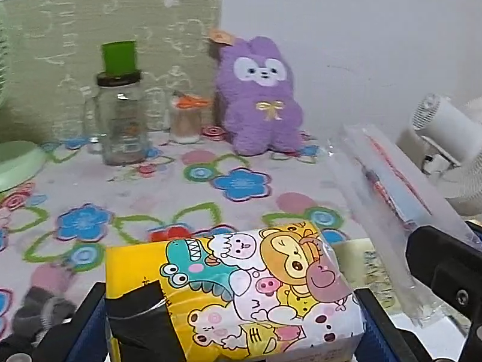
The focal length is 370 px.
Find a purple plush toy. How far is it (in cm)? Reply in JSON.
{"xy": [254, 79], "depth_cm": 58.9}
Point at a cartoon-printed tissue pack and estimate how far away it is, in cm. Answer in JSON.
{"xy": [207, 312], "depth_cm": 10.2}
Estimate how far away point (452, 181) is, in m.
0.700
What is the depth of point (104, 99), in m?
0.512
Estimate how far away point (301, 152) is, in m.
0.616
